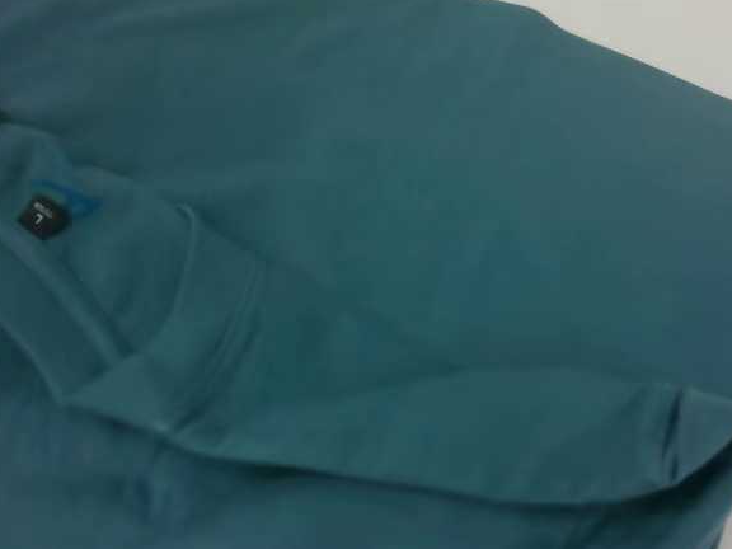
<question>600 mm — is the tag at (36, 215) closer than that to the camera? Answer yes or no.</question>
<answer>Yes</answer>
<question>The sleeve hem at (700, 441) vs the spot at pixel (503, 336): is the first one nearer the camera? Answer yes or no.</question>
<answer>Yes</answer>
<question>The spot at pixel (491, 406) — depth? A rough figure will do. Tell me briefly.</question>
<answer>Estimated at 272 mm.</answer>
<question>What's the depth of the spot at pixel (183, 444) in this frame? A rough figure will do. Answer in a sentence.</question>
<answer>It's about 254 mm away.</answer>
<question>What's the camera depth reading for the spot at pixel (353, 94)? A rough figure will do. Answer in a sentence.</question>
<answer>The depth is 374 mm.</answer>
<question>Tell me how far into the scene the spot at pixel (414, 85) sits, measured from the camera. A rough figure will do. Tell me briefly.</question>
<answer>381 mm, roughly.</answer>
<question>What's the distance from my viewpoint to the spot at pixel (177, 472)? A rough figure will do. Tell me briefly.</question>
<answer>Approximately 252 mm.</answer>
